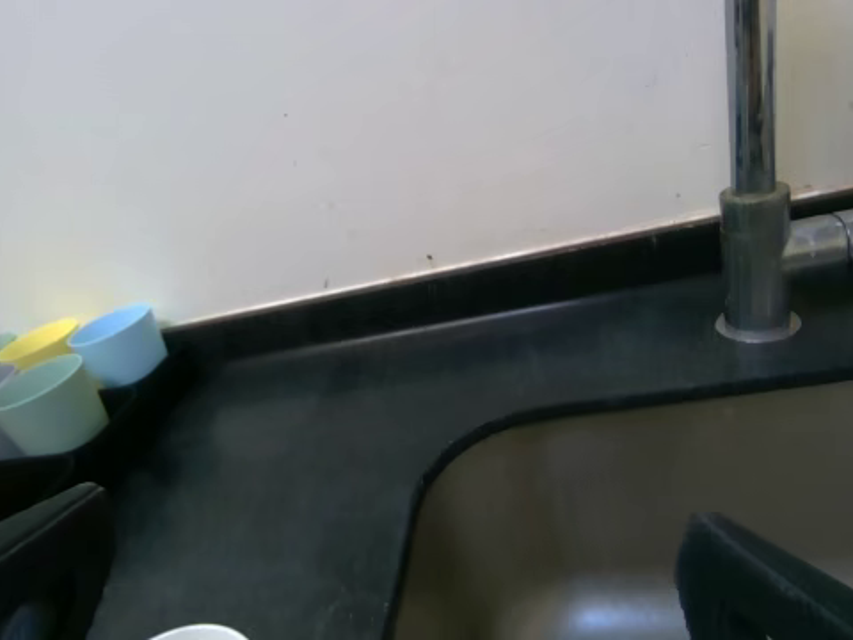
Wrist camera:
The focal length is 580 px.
I need to line up with the cups near (7,409). How far sideways?
The lateral move that lines the hand up with the cups near (7,409) is 28.5 cm left.
What lateral offset separates the faucet near (750,178) from the gripper's fingertips?
Measured left/right from the fingertips, the faucet near (750,178) sits 20.8 cm right.
how far ahead of the gripper tips is the cups near (7,409) along its axis
Along where the gripper points, the separation between its tips and the cups near (7,409) is 26.3 cm.
Robot self-check: advance 10 cm in gripper direction; still short of the faucet near (750,178)?
yep
